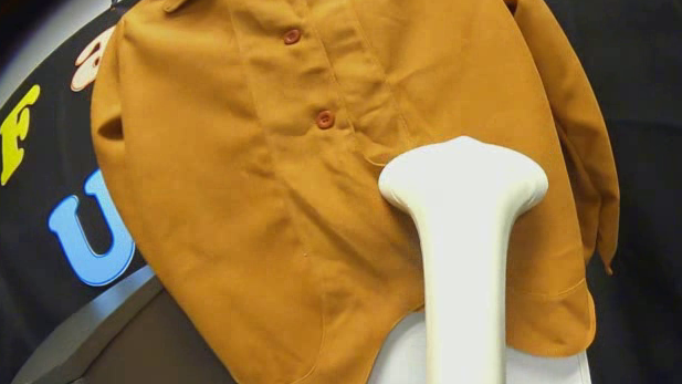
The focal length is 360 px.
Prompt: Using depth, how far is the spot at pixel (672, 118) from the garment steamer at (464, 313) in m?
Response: That's roughly 0.610 metres.

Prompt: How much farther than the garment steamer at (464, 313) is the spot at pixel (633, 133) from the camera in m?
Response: 0.396 metres behind.

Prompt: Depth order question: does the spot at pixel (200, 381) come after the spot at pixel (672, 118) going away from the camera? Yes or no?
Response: No

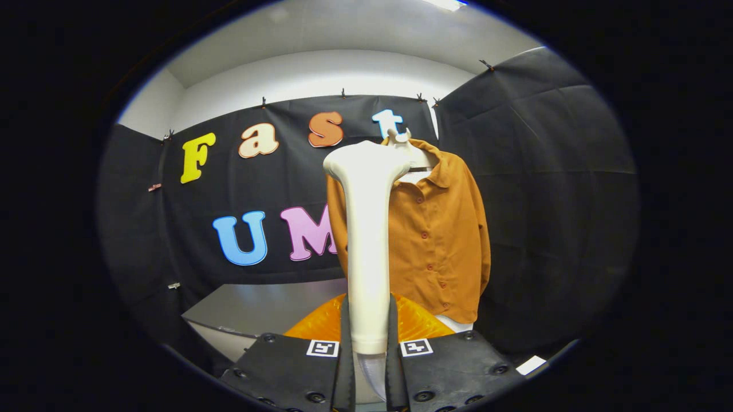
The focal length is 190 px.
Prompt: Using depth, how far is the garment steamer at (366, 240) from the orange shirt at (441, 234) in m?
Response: That's roughly 0.379 metres.

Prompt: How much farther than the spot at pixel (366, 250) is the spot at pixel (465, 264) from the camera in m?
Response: 0.344 metres behind.

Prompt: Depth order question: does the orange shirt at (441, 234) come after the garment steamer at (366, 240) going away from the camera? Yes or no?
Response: Yes

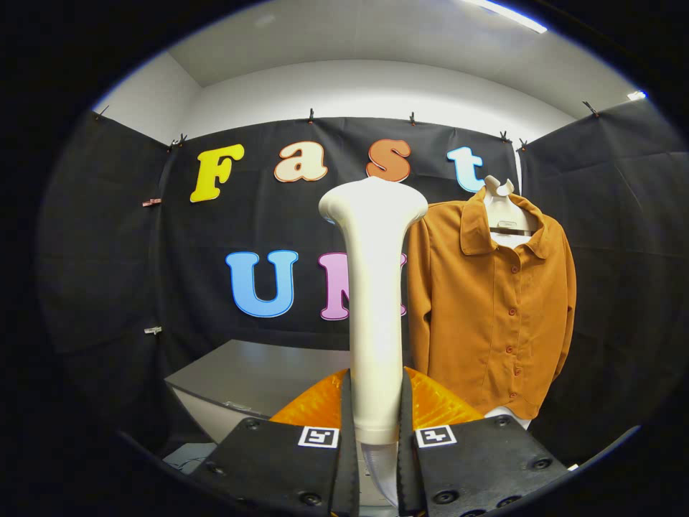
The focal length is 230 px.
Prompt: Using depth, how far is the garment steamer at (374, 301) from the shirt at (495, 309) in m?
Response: That's roughly 0.382 metres.

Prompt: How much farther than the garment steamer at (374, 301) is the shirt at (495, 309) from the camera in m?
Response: 0.252 metres behind.

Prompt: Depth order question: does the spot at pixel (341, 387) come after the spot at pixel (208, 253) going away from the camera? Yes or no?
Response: No

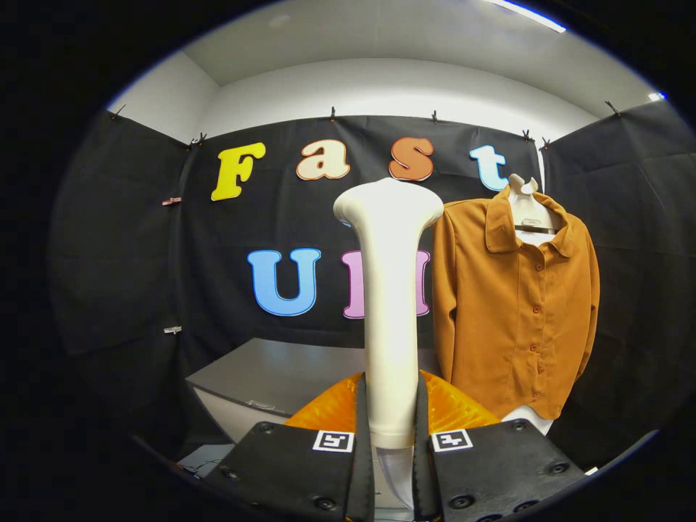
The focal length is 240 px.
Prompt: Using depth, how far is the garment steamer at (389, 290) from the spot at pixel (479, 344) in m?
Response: That's roughly 0.364 metres.

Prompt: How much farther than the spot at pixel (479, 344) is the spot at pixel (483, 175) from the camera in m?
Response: 0.573 metres behind.

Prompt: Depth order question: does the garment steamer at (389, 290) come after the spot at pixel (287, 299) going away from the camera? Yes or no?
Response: No

